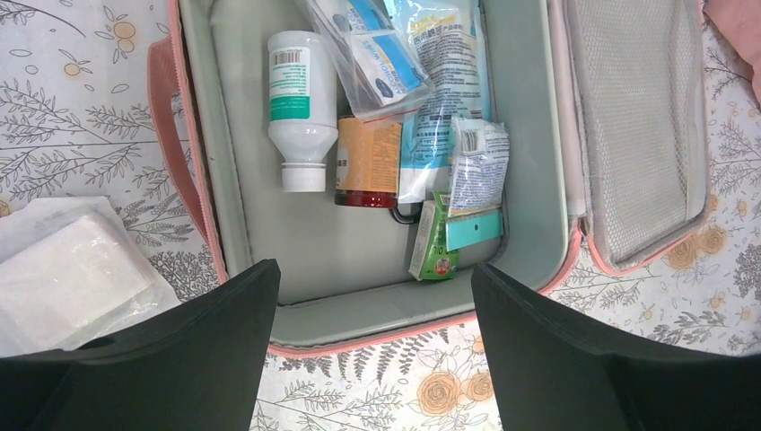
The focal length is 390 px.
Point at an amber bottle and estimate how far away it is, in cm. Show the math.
Pixel: (368, 162)
Opposite edges: (338, 161), (399, 164)
Size in pixels = sqrt((399 - 338)^2 + (164 - 161)^2) = 61 px
Physical size: about 4.2 cm
Depth = focal length * physical size / size in pixels = 390 * 4.2 / 61 = 26.9 cm
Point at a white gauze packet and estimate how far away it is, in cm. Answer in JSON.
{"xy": [72, 278], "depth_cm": 24.7}
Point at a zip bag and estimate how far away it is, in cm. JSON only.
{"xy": [378, 63], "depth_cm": 24.4}
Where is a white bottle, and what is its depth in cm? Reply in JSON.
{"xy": [301, 108], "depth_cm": 24.2}
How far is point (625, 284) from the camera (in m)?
0.376
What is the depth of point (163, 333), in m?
0.078
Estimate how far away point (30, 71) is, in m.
0.247
